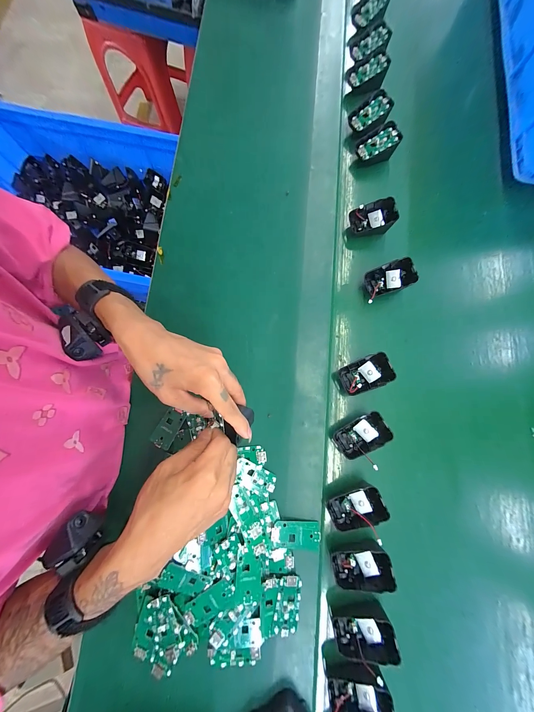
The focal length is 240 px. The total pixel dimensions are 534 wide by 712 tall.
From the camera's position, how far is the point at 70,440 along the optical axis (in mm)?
254

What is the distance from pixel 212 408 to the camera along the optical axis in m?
0.279

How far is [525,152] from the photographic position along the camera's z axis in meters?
0.411

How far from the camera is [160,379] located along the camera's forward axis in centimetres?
23.7

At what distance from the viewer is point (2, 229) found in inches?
8.88

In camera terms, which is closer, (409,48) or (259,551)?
(259,551)

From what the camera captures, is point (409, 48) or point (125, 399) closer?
point (125, 399)

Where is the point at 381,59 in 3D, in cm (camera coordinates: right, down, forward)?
(21.0, -54.7, 44.5)

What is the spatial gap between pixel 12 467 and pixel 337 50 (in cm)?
83.3

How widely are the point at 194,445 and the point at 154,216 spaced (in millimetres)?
646

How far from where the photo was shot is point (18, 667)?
21.4 cm

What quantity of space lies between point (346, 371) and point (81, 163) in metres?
0.913

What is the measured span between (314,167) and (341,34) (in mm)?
312

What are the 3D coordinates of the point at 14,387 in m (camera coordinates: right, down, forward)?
(-0.202, 0.025, 0.193)

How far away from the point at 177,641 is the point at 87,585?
0.547 ft

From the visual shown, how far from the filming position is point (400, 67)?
44.5 centimetres

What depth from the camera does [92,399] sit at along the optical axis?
27.5 centimetres

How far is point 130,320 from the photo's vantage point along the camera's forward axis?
249mm

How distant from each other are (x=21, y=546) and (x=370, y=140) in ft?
2.282

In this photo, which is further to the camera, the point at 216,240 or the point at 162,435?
the point at 216,240

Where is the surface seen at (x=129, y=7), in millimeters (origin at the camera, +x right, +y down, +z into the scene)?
(-435, -1103, 764)
